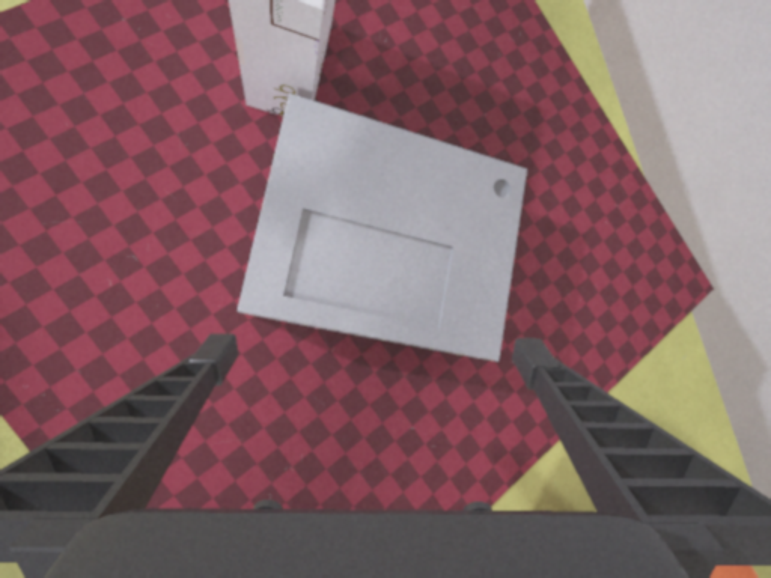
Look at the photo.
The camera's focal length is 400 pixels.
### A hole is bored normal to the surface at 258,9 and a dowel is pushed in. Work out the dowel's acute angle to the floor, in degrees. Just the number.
0

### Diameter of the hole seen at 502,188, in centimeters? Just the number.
1.1

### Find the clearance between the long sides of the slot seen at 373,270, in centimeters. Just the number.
4.6

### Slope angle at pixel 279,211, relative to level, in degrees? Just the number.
0

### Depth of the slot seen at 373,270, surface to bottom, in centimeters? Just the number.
0.3

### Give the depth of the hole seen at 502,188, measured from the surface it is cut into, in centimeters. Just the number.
0.4

